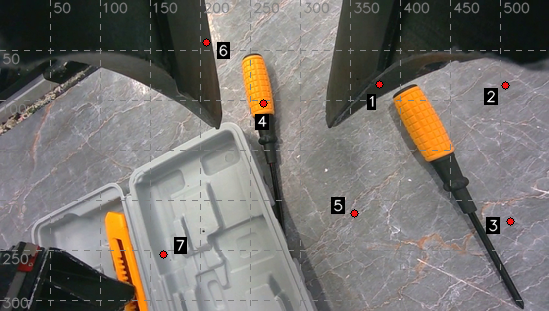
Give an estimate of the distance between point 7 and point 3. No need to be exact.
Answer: 0.27 m.
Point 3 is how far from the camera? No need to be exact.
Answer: 0.19 m.
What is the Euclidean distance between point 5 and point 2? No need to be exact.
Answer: 0.14 m.
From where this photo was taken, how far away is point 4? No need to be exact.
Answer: 0.23 m.
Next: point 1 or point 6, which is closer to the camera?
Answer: Point 1.
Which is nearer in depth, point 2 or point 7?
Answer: Point 2.
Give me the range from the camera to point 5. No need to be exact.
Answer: 0.22 m.
